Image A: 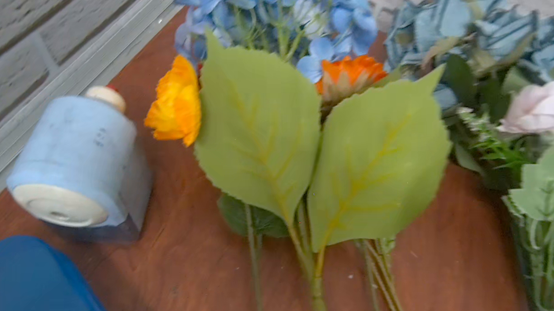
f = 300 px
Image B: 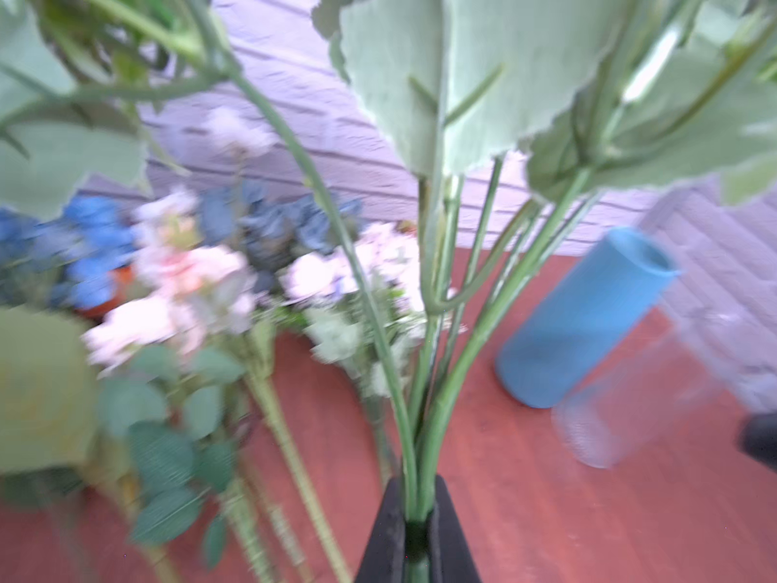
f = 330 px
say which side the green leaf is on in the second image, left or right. Left.
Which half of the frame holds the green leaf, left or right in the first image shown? Right.
